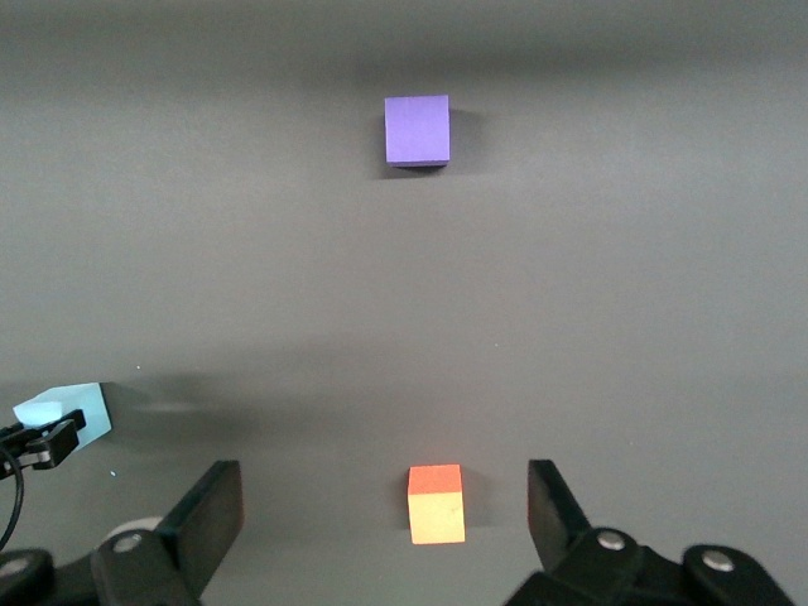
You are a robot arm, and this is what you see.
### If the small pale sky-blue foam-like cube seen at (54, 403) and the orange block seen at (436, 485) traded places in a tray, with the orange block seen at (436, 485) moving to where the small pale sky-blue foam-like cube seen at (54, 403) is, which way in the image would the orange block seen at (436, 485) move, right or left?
Left

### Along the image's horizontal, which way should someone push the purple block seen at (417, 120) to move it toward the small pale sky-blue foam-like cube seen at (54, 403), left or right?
Left

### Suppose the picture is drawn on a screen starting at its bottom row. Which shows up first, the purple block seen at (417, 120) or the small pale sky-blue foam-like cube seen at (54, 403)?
The small pale sky-blue foam-like cube

